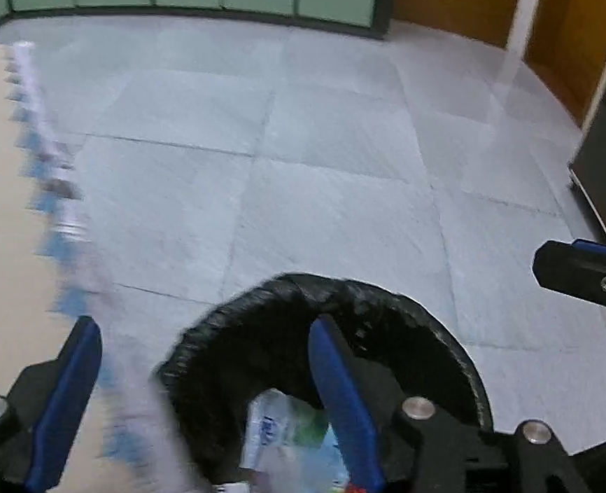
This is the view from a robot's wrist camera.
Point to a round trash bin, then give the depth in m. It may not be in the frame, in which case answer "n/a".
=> (326, 469), 0.483 m
